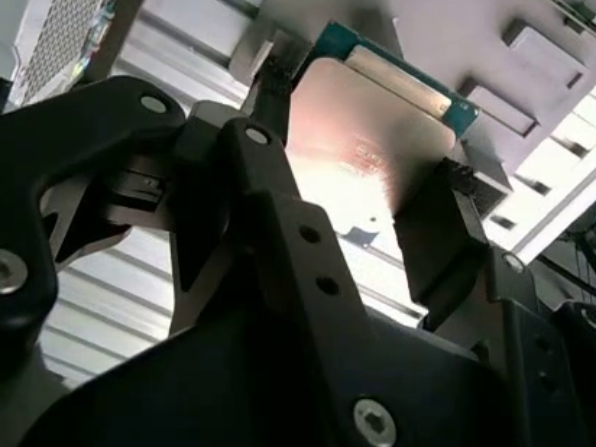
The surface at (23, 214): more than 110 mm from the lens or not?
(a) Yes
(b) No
b
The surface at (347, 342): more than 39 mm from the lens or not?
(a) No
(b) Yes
b
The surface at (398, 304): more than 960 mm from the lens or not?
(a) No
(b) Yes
a
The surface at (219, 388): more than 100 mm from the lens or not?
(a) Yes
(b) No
b
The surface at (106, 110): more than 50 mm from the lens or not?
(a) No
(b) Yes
b
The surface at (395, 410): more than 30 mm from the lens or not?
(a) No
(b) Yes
b
